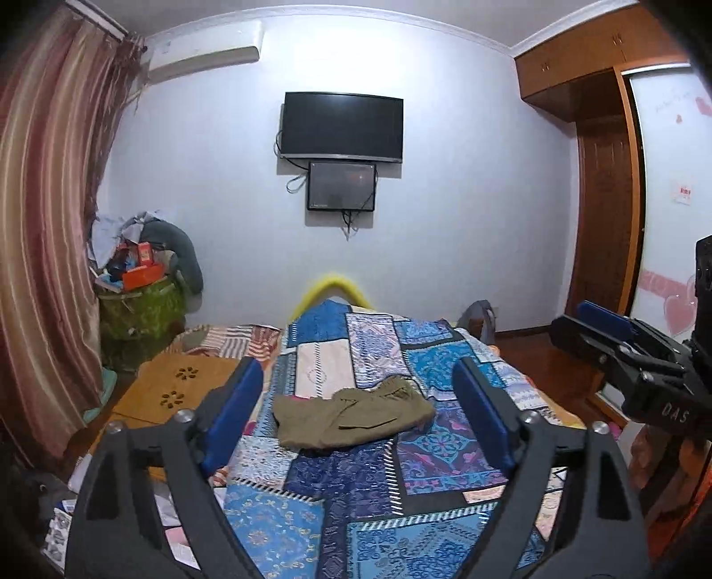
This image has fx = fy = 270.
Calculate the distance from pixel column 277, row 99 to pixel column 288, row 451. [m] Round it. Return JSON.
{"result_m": 1.8}
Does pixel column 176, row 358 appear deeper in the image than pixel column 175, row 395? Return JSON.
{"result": true}
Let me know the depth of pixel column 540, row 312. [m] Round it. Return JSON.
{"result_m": 2.1}
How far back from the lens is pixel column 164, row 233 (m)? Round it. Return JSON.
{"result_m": 1.3}
